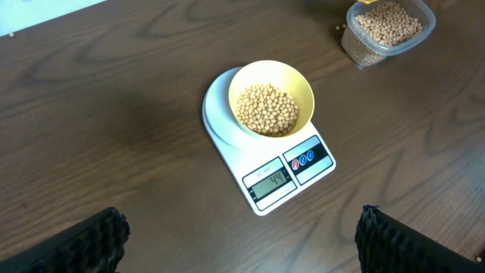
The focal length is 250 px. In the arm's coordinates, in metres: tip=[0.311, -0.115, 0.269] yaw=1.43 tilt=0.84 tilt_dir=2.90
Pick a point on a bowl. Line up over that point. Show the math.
Bowl: pixel (271, 83)
Going straight down, the gripper lands at: (220, 231)
Offset right in the image ≈ 0.070 m
Offset up in the image ≈ 0.219 m
Image right, in the arm's axes = (cos(yaw), sin(yaw)) = (cos(1.43), sin(1.43)) = (0.140, 0.990)
Image up, in the arm's axes = (-sin(yaw), cos(yaw)) = (-0.990, 0.140)
Move = offset right × image right + offset up × image up = 0.070 × (0.140, 0.990) + 0.219 × (-0.990, 0.140) = (-0.207, 0.100) m
New position = tip + move = (0.311, -0.115) + (-0.207, 0.100) = (0.104, -0.015) m
Length of the move = √((-0.207)² + 0.100²) = 0.230 m
Already lined up (within 0.02 m)? 0.230 ≥ 0.02, so no
